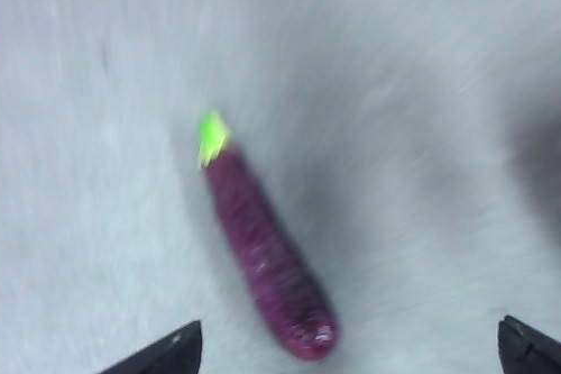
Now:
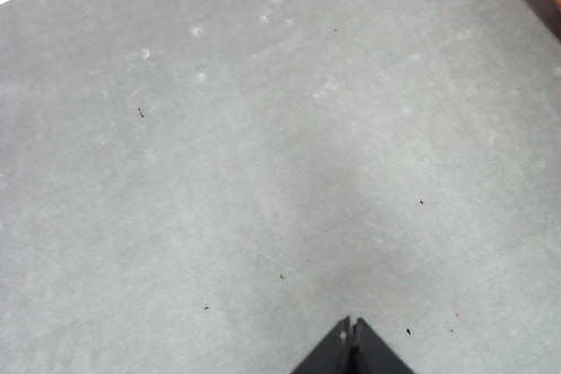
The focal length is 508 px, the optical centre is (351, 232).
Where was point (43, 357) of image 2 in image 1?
out of view
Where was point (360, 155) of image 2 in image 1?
[426, 210]
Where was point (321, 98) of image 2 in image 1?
[386, 99]
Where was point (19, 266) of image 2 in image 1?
out of view
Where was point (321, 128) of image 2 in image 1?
[377, 150]
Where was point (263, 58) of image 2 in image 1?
[310, 5]
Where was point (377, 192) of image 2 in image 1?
[440, 276]
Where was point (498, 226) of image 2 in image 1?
out of view
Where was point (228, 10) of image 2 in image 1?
out of view
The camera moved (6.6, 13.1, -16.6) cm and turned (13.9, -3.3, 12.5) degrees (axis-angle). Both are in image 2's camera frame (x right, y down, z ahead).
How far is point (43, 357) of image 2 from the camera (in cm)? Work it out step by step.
Same point in image 1: out of view, so can't triangulate
Depth ≈ 46.2 cm
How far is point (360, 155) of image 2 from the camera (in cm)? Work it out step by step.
Same point in image 1: (426, 210)
Lens distortion: small
With the camera's turn undone = (426, 210) rotated by (-13.9, 3.3, -12.5) degrees = (464, 314)
Parallax in y = 314 − 155 = 159 px
Pixels from centre = 314 − 232 = 82 px
Depth = (focal length × move down − pixels from centre × move ahead) / parallax = (508 × 13.1 − 82 × (-16.6)) / 159 = (6654.8 − (-1361.2)) / 159 = 8016 / 159 = 50.4 cm
